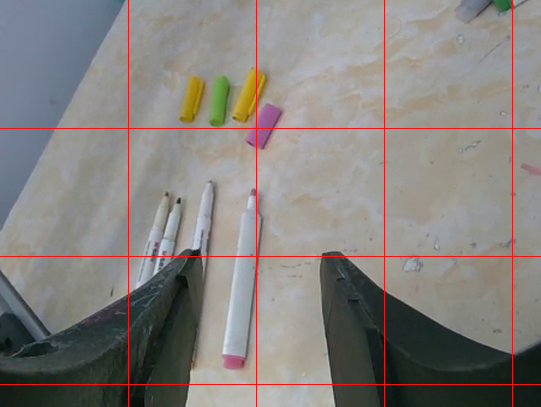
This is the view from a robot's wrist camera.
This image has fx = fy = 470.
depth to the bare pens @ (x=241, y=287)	28 cm.
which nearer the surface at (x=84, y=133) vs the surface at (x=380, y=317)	The surface at (x=380, y=317).
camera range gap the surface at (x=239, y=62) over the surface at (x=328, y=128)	9 cm.
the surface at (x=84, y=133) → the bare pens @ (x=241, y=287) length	34 cm.
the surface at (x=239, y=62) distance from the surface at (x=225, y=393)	25 cm.
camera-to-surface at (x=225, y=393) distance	26 cm.
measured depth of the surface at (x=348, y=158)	28 cm.
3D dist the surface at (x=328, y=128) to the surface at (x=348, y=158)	3 cm.
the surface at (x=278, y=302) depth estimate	27 cm.
